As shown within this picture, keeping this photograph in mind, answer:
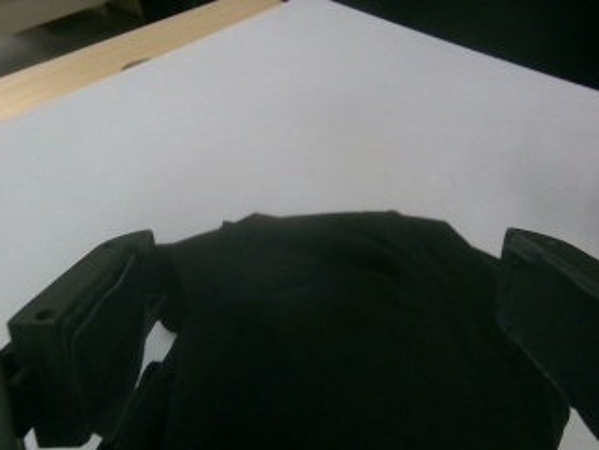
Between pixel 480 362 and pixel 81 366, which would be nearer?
pixel 81 366

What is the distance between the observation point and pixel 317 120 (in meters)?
0.335

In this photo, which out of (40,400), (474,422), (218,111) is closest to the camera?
(40,400)

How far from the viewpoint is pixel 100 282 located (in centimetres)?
6.9

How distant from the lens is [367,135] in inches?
12.89

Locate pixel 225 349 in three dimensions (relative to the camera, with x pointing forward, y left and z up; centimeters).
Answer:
(14.6, 2.7, -4.5)

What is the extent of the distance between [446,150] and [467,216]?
0.230ft

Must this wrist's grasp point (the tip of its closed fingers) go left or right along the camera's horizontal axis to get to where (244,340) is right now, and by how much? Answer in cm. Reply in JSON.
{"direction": "left", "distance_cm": 2.6}

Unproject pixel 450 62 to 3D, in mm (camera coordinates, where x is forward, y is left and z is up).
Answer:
(422, -155, 167)

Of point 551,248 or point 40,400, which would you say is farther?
point 551,248

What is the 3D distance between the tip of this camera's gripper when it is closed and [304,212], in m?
0.152

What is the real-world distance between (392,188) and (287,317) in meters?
0.161

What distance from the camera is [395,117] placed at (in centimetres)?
34.8

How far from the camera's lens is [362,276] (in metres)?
0.176

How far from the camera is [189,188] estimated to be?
0.270 metres

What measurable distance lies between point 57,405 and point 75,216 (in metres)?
0.213

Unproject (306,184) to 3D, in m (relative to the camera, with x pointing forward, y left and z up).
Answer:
(0.283, -0.004, 0.028)

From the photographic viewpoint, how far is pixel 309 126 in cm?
32.9

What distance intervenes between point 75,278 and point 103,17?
1.986 metres

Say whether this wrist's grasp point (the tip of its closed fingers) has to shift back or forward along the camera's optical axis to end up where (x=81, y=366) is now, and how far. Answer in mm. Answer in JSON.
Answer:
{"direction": "back", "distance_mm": 52}

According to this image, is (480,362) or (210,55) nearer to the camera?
(480,362)

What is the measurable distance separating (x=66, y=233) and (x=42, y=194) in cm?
4.1

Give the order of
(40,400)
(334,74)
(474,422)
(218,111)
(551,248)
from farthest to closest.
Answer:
(334,74) → (218,111) → (474,422) → (551,248) → (40,400)

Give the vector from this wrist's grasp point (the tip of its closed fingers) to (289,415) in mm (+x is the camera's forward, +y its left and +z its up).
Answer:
(15, 9, -53)

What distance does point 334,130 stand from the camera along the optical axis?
1.078 feet

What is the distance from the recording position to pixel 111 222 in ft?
0.804

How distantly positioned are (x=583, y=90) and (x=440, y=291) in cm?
36.0
